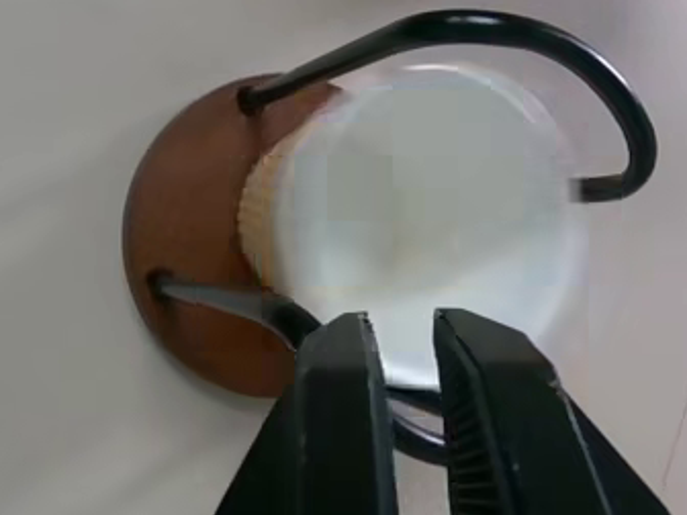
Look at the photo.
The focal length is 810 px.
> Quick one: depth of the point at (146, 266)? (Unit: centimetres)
24.6 centimetres
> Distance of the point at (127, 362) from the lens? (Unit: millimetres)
252 millimetres
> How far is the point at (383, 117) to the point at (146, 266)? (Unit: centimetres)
9.6 centimetres
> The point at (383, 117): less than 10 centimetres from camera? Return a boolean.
false
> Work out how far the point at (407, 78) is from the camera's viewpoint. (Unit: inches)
7.5 inches
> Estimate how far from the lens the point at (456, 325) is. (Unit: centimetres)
8.9 centimetres
